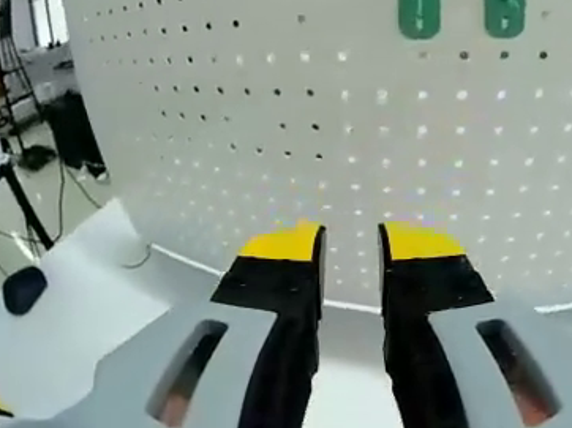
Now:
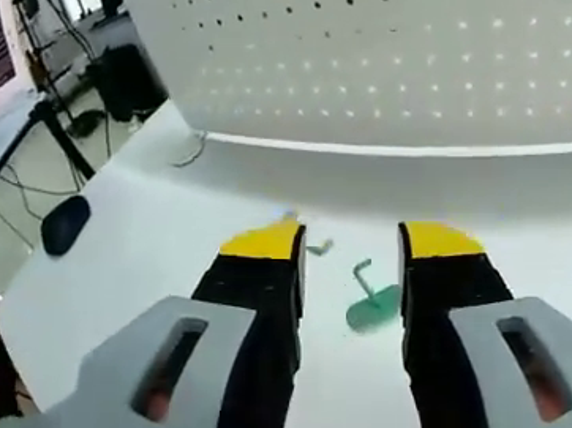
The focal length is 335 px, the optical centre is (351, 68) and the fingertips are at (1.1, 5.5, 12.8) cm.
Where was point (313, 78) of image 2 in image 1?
[251, 207]
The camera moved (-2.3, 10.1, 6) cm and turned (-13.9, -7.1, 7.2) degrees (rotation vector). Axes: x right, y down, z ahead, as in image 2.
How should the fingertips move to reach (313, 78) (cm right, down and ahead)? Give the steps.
In image 1: (251, 207)
Lens distortion: too large to triangulate
Depth ≈ 28.6 cm
Right of the camera = (x - centre x) · depth / focal length = (313 - 351) · 28.6 / 335 = -3.2 cm
Down from the camera = (y - centre y) · depth / focal length = (78 - 68) · 28.6 / 335 = 0.9 cm
From the fingertips = (right, down, depth) - fingertips = (-3.2, 0.9, 28.6) - (1.1, 5.5, 12.8) = (-4.3, -4.6, 15.8) cm
Would closing now pinch that exact spot? no
